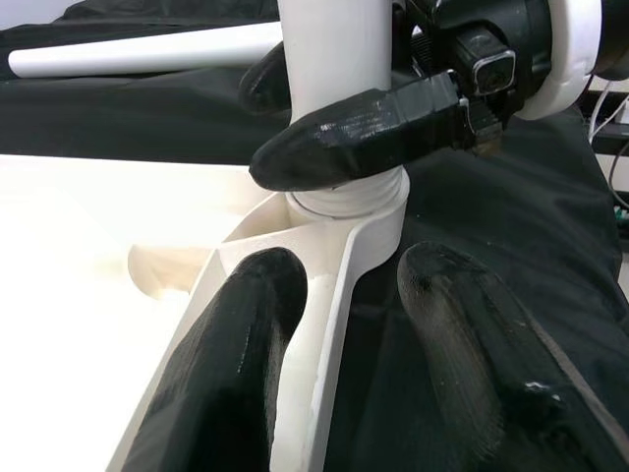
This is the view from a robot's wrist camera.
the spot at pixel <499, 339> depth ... 61 millimetres
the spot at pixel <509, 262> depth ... 189 millimetres
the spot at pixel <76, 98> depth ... 343 millimetres
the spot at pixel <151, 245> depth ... 187 millimetres
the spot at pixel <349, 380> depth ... 150 millimetres
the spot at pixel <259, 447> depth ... 62 millimetres
